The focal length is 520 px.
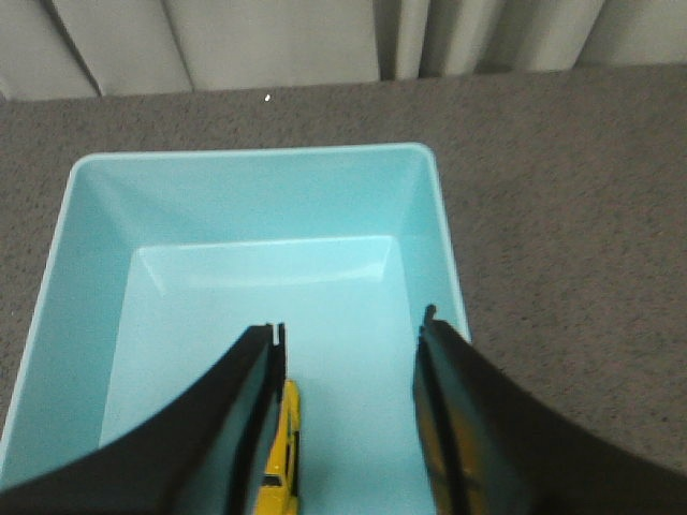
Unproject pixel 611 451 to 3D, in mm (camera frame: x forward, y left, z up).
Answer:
(67, -34, -27)

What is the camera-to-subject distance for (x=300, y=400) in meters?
0.367

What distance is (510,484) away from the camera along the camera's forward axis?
0.066 meters

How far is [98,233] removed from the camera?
35.2 centimetres

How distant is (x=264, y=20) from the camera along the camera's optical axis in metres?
0.476

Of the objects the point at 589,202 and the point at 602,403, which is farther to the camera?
the point at 589,202

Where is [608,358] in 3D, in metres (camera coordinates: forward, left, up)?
(0.395, -0.196, -0.093)

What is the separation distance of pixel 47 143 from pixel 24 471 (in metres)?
0.326

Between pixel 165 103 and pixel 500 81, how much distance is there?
0.346 m

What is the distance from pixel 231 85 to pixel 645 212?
1.344 feet

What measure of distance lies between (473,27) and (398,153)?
24.0 centimetres

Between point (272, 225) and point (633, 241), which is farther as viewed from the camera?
point (633, 241)

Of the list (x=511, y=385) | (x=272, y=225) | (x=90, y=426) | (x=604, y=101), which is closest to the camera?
(x=511, y=385)

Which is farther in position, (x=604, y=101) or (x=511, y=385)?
(x=604, y=101)

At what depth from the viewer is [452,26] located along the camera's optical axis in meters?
0.536

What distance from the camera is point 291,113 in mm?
524

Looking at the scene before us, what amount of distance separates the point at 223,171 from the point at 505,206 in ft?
0.830

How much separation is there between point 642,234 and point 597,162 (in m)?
0.083

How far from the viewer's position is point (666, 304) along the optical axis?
421mm

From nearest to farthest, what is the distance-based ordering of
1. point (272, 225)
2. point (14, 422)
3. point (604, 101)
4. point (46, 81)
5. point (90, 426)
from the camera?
1. point (14, 422)
2. point (90, 426)
3. point (272, 225)
4. point (46, 81)
5. point (604, 101)

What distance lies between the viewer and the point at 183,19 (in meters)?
0.470

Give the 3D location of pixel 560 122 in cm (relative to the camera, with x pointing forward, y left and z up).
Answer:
(53.0, -21.7, 11.1)

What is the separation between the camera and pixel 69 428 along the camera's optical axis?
297 millimetres
